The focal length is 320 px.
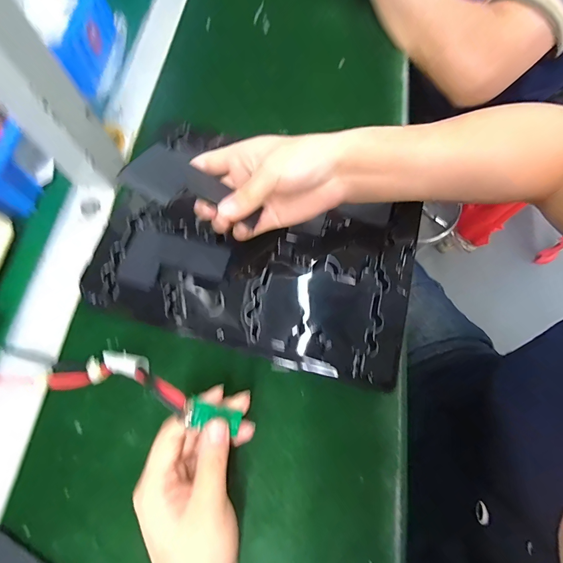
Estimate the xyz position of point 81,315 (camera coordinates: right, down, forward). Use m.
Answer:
(-0.188, 0.032, 0.301)

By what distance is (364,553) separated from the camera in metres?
0.236

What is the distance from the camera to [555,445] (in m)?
0.189

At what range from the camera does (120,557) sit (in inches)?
9.52

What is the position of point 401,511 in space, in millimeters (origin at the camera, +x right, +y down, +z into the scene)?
(90, 172, 245)

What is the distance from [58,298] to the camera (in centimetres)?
29.8

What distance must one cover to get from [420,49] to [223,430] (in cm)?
46.4

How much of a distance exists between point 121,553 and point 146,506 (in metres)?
0.093

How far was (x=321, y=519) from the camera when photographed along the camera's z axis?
0.793 feet

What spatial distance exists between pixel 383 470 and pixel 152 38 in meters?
0.558

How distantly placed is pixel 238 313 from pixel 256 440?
104mm

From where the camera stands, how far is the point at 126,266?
12.18 inches

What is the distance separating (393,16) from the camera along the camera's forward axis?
0.396m

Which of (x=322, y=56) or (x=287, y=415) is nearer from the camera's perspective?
(x=287, y=415)

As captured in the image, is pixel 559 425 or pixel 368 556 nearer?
pixel 559 425

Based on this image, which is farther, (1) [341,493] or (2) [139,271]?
(2) [139,271]

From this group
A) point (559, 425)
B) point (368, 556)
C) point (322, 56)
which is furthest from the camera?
point (322, 56)

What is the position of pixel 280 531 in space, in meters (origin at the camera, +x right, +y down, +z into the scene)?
(-0.001, 0.183, 0.239)

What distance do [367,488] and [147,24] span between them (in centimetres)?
60.4

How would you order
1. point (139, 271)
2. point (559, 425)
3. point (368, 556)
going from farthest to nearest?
point (139, 271)
point (368, 556)
point (559, 425)

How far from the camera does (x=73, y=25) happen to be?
33.0 centimetres

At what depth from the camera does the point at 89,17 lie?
34.9 centimetres

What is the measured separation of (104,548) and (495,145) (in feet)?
1.390
